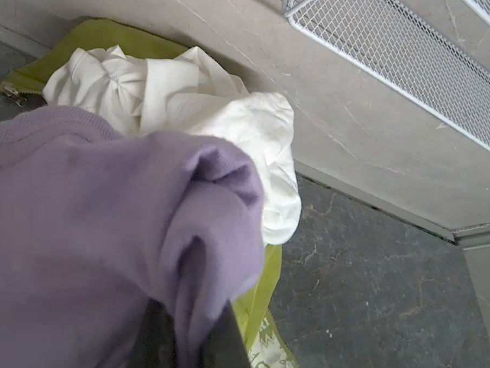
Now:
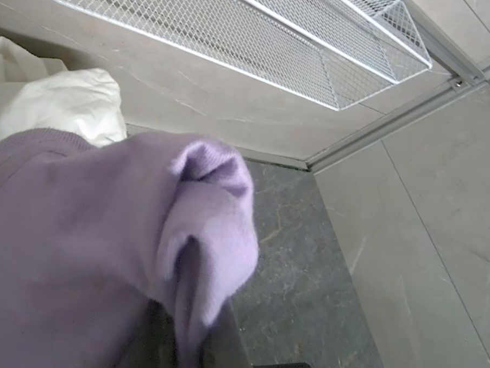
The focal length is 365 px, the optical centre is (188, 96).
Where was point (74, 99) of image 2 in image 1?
[267, 124]
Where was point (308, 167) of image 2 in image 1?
[455, 240]
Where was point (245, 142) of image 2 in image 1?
[388, 194]
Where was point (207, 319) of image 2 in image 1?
on the gripper
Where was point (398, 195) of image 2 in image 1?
out of view
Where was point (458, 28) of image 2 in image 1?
out of view
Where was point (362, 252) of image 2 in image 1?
out of view
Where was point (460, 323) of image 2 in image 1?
out of view
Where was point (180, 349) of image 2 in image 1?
on the gripper
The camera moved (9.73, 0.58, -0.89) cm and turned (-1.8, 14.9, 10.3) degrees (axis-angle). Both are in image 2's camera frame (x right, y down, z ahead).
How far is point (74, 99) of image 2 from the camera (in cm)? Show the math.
Match in image 1: (267, 124)
Lens distortion: small
Without the rotation = (267, 124) rotated by (1.8, -14.9, -10.3) degrees = (174, 106)
Shift in x = 174 - 74 = 100 px
Pixels from centre = 174 - 188 = -14 px
Depth = (focal length * move right - pixels from centre * move ahead) / shift = (365 * 9.73 - (-14) * (-0.89)) / 100 = (3551.45 - 12.46) / 100 = 3538.99 / 100 = 35.4 cm
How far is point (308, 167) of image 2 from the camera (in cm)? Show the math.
Match in image 1: (455, 240)
Lens distortion: small, but non-square pixels can throw off triangulation
Estimated depth ≈ 101.7 cm
